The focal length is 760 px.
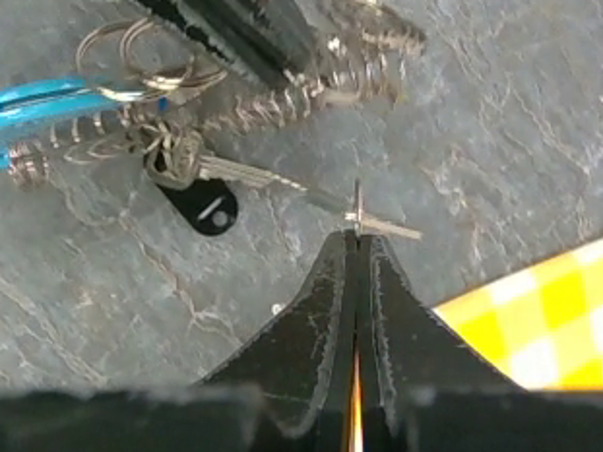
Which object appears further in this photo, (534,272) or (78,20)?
(534,272)

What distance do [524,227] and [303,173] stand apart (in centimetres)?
11.9

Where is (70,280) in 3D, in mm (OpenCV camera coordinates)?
(-89, 20, 307)

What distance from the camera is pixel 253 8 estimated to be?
0.394ft

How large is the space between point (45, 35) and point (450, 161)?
185 mm

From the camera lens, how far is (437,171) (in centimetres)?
35.4

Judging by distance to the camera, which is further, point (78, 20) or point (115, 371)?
point (115, 371)

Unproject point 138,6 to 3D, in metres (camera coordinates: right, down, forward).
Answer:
(-0.025, -0.033, 0.114)

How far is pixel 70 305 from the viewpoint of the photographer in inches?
12.12

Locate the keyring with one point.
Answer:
(305, 94)

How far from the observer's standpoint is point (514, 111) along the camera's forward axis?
0.364 metres

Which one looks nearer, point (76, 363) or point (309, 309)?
point (309, 309)

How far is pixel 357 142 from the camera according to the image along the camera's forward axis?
13.34 inches

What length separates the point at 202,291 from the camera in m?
0.324

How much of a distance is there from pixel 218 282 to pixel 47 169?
8.2cm

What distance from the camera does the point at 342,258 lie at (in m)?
0.131

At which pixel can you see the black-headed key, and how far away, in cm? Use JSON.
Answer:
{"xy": [208, 206], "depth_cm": 31.8}

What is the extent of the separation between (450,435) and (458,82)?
334 millimetres

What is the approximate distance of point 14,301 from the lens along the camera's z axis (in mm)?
301
